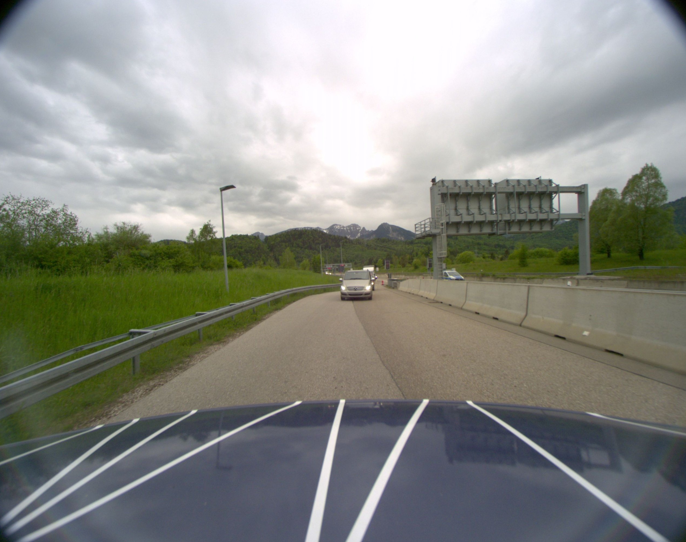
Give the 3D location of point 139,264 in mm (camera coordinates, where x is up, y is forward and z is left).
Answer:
(381, 16212, 13330)

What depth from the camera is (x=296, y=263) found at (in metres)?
79.1

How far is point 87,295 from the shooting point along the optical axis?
7.40 meters

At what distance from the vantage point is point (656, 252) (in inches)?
1669

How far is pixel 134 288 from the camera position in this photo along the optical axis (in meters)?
8.16

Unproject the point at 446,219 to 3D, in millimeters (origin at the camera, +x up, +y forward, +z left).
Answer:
(4399, 21227, -8836)

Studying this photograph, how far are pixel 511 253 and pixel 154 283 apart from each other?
89.6 m

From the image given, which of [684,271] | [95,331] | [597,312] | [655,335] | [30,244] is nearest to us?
[655,335]

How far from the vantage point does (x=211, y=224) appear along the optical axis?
49.7 meters

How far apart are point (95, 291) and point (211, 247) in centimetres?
4631

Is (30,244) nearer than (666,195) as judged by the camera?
Yes

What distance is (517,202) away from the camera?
22120 mm

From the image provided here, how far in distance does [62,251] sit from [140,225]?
26.5 feet

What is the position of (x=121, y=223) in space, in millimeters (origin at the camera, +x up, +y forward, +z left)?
(3270, 17333, 15491)

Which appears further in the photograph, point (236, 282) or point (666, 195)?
point (666, 195)

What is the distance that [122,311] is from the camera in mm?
7078

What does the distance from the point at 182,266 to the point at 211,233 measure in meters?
33.9

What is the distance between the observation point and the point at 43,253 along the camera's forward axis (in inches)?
408

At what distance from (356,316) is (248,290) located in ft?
29.9

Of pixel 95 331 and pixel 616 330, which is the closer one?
pixel 616 330

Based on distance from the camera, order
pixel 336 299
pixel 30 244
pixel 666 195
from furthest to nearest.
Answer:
pixel 666 195
pixel 336 299
pixel 30 244

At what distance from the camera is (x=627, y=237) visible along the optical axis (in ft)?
127

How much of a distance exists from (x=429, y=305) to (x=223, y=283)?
475 inches
